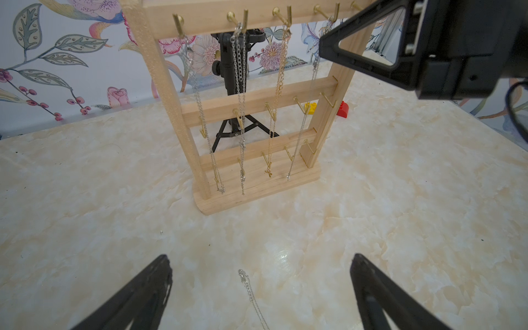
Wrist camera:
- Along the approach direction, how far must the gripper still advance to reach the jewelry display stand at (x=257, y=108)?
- 0.170 meters
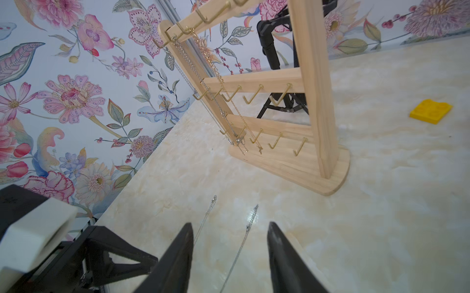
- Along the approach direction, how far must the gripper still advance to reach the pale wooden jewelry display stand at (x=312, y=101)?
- 0.110 meters
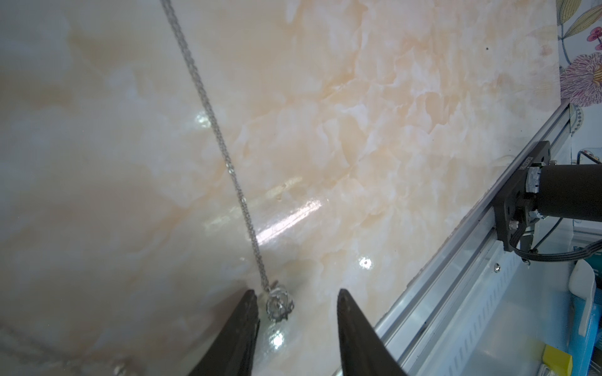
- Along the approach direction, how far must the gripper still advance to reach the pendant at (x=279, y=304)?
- 0.006 meters
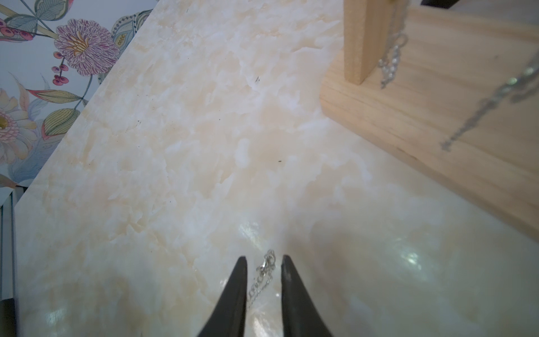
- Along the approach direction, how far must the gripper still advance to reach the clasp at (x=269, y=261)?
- 0.023 meters
